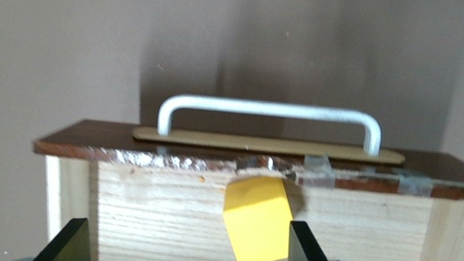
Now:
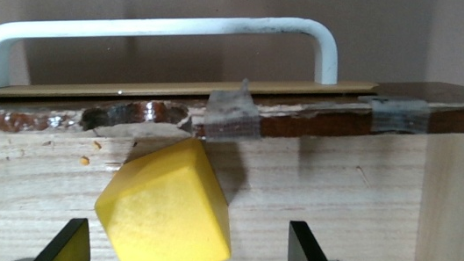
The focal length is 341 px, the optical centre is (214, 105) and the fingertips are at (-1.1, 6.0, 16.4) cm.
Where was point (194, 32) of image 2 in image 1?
[294, 116]
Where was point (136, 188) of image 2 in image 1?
[250, 205]
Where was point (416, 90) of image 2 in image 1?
[428, 165]
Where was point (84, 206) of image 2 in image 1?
[196, 208]
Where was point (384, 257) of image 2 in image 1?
out of view
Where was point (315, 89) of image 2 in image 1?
[364, 158]
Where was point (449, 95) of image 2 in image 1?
[449, 171]
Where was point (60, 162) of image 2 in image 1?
[185, 178]
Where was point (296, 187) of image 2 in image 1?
[340, 212]
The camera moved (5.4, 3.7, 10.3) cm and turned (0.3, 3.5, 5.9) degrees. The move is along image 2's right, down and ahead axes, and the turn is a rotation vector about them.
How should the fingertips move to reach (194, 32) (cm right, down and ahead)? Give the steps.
Match in image 1: (294, 116)
Lens distortion: small
Corrected for the turn = (294, 116) rotated by (-0.3, -3.5, -5.9) degrees = (273, 111)
Parallax in x = 273 - 194 = 79 px
Pixels from centre = 273 - 214 = 59 px
Depth = (focal length * move right - pixels from centre * move ahead) / parallax = (341 * 5.4 - 59 * 10.3) / 79 = (1841.4 - 607.7) / 79 = 1233.7 / 79 = 15.6 cm
Right of the camera = (x - centre x) * depth / focal length = (194 - 214) * 15.6 / 341 = -0.9 cm
Down from the camera = (y - centre y) * depth / focal length = (32 - 105) * 15.6 / 341 = -3.3 cm
From the fingertips = (right, down, depth) - fingertips = (-0.9, -3.3, 15.6) - (-1.1, 6.0, 16.4) = (0.2, -9.3, -0.8) cm
Between the fingers? no
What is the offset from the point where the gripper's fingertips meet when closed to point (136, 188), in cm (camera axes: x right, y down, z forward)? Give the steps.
Match in image 1: (250, 205)
Lens distortion: small
Corrected for the turn = (250, 205) rotated by (-0.3, -3.5, -5.9) degrees = (239, 203)
Parallax in x = 239 - 136 = 103 px
Pixels from centre = 239 - 214 = 25 px
Depth = (focal length * move right - pixels from centre * move ahead) / parallax = (341 * 5.4 - 25 * 10.3) / 103 = (1841.4 - 257.5) / 103 = 1583.9 / 103 = 15.4 cm
Right of the camera = (x - centre x) * depth / focal length = (136 - 214) * 15.4 / 341 = -3.5 cm
Down from the camera = (y - centre y) * depth / focal length = (188 - 105) * 15.4 / 341 = 3.7 cm
From the fingertips = (right, down, depth) - fingertips = (-3.5, 3.7, 15.4) - (-1.1, 6.0, 16.4) = (-2.4, -2.3, -1.0) cm
Between the fingers? no
